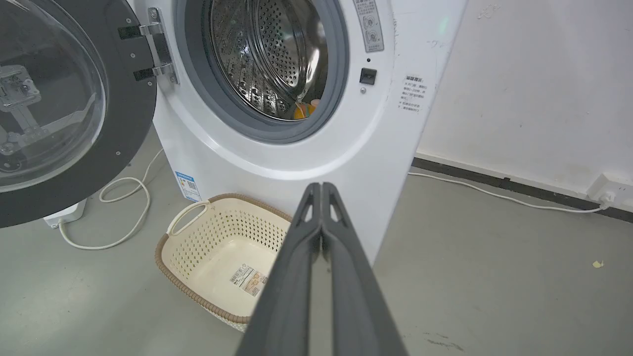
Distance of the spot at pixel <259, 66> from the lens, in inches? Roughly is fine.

around 30 inches

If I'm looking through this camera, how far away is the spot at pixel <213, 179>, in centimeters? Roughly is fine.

around 64 centimeters

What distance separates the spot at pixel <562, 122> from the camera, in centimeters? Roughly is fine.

around 71 centimeters

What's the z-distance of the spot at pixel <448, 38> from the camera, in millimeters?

around 281 millimeters

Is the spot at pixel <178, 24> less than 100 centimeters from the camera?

yep

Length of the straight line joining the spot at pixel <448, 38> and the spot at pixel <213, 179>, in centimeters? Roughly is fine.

around 59 centimeters

